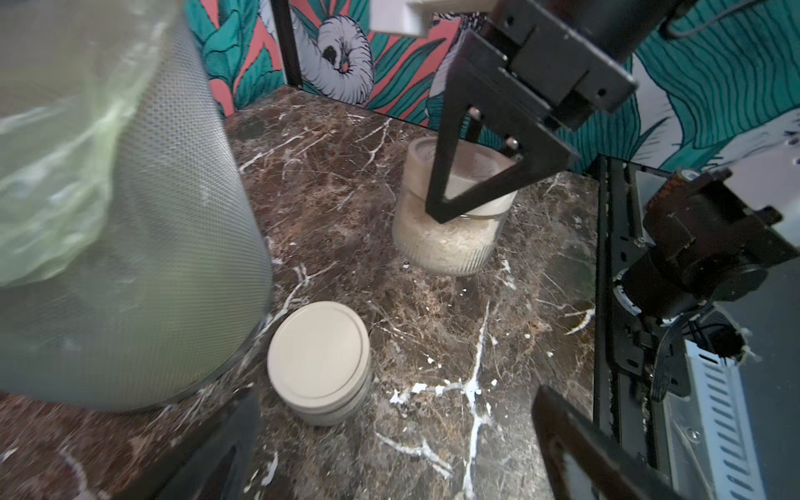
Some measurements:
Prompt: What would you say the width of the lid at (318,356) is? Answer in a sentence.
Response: I'd put it at 7.8 centimeters.

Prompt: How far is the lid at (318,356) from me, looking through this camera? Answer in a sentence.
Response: I'd say 22.0 centimeters.

